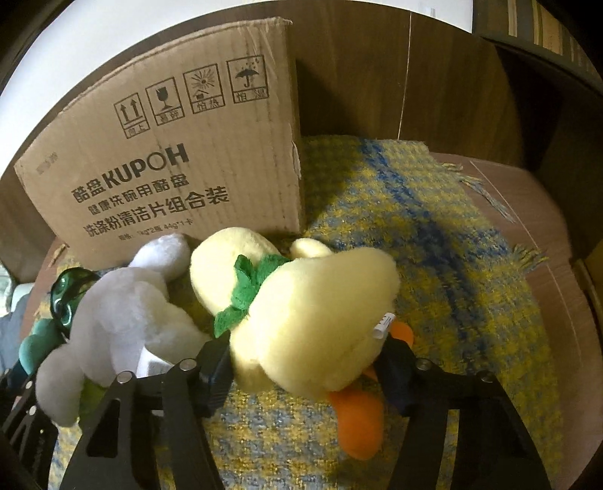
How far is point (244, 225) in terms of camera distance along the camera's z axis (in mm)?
160

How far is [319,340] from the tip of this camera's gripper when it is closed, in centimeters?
5.6

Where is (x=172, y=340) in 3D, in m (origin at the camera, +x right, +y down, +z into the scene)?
(-0.060, 0.037, 0.089)

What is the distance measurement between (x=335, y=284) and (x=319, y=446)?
9.3 centimetres

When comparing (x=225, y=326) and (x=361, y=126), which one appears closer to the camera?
(x=225, y=326)

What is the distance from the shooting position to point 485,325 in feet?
0.405

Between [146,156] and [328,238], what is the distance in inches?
5.50

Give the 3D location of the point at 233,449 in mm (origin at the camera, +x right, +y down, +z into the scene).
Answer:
(-40, 107, 93)

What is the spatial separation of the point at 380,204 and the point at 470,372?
0.517 feet

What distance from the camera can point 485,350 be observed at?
113 mm

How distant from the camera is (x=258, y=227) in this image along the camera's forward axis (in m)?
0.164

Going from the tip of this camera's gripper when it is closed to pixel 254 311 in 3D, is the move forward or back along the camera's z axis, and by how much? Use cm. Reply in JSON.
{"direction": "back", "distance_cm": 4.0}

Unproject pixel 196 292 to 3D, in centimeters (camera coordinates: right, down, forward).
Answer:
(-5.8, 1.8, 11.5)

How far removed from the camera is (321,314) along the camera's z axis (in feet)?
0.248

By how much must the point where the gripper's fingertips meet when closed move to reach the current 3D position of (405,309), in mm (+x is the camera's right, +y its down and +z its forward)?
(64, -4, 9)

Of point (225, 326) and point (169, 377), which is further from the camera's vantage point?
point (225, 326)

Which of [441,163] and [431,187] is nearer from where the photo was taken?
[431,187]

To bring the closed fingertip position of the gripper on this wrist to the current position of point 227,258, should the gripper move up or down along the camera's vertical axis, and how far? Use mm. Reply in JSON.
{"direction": "up", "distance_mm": 37}

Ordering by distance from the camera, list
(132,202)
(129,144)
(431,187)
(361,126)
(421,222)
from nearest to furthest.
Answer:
(129,144)
(132,202)
(421,222)
(431,187)
(361,126)

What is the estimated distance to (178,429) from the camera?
0.044 meters

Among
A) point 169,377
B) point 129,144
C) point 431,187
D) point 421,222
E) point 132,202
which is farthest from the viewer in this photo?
point 431,187

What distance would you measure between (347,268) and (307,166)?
18.9 cm

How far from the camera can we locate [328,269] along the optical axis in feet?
0.272

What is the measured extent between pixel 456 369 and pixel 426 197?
0.541ft

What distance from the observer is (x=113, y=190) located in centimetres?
11.0

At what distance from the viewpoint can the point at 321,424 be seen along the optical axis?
0.102 metres

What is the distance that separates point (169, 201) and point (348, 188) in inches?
6.30
